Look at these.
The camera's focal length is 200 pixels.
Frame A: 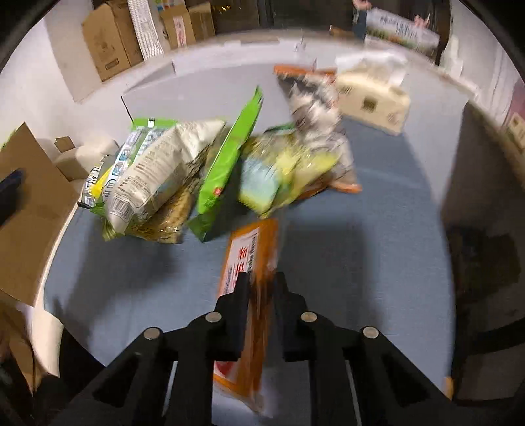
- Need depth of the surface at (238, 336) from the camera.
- 7.3 cm.
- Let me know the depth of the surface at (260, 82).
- 21.0 cm.
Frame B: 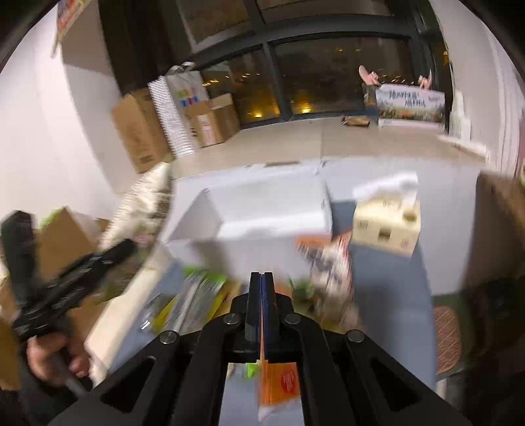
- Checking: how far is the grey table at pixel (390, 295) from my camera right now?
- 27.0 cm.
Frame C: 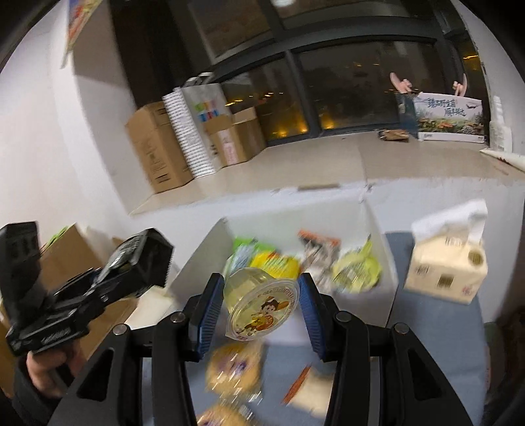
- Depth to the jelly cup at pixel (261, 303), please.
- 9.8 cm.
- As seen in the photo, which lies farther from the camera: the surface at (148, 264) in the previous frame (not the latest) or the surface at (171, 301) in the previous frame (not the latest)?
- The surface at (148, 264) in the previous frame (not the latest).
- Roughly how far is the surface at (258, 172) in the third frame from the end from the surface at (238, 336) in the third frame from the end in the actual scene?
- 12.4 cm.
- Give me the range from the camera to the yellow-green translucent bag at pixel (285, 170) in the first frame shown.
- 16.1 cm.
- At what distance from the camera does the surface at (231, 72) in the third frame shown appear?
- 74.5 cm.
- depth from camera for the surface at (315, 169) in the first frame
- 17.1 cm.
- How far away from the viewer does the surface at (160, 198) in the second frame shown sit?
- 20.4 cm.
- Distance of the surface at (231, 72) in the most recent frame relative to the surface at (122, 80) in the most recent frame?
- 58.5 cm.
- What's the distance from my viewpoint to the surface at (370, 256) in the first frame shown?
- 17.7 cm.
